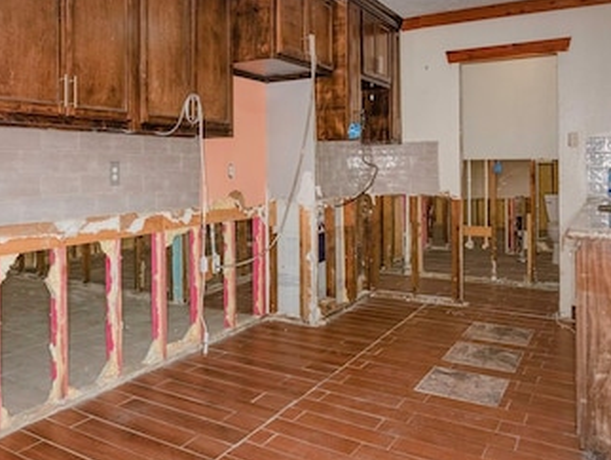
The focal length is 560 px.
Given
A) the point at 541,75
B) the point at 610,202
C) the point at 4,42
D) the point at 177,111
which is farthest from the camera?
the point at 541,75

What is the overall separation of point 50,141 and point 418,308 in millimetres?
3350

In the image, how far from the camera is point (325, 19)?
430 centimetres

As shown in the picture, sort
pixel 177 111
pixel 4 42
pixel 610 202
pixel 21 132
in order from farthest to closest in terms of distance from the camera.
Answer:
pixel 610 202 → pixel 177 111 → pixel 21 132 → pixel 4 42

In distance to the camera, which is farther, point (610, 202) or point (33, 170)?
point (610, 202)

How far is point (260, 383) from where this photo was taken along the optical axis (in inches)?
131

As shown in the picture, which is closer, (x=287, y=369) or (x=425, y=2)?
(x=287, y=369)

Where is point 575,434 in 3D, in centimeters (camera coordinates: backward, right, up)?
(-287, 121, -91)

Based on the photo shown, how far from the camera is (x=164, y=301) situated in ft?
11.3

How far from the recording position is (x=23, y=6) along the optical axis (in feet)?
7.52

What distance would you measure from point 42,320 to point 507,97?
20.4 ft

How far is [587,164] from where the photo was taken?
4989 mm

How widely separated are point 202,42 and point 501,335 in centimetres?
297

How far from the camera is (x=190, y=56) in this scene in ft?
11.1

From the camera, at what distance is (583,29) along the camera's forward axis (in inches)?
192

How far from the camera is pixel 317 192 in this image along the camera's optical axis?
14.9 ft

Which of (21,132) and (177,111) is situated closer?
(21,132)

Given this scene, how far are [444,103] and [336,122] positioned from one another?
5.04 feet

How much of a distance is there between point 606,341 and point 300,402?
1445 millimetres

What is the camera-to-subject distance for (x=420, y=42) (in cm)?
550

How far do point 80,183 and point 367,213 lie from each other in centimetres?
296

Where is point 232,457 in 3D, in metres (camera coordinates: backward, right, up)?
(-2.50, -0.33, -0.95)

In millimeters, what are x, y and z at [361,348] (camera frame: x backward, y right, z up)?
(-3974, 349, -772)
